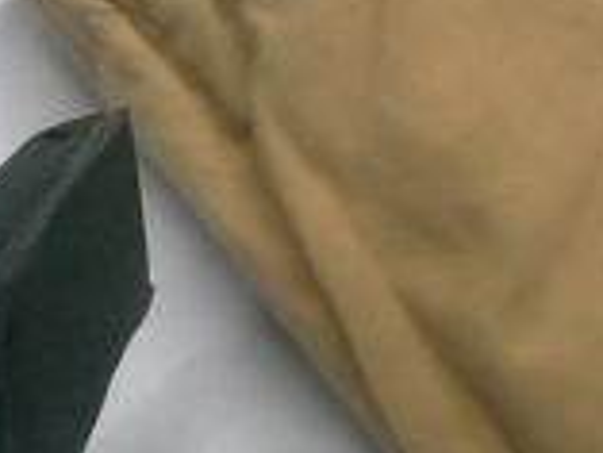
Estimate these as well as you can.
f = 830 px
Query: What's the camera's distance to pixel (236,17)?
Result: around 5 in
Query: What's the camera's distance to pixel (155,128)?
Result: around 6 in
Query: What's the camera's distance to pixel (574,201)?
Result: around 6 in
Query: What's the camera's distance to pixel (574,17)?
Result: around 6 in
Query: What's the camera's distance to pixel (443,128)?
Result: around 5 in
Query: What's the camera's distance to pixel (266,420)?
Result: around 6 in
